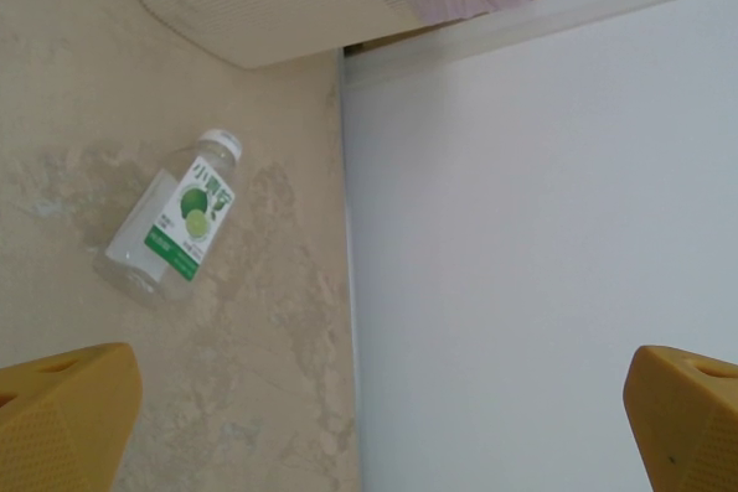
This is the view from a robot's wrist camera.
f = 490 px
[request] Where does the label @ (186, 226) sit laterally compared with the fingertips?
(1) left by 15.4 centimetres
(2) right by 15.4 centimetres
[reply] (1)
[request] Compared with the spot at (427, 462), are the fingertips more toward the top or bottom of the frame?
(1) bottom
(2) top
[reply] (2)
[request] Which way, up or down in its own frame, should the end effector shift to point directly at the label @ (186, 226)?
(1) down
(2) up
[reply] (1)
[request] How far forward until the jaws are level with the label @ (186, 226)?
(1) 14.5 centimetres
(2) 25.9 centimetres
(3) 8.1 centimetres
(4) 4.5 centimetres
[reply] (2)
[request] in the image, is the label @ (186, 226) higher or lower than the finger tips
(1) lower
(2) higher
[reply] (2)
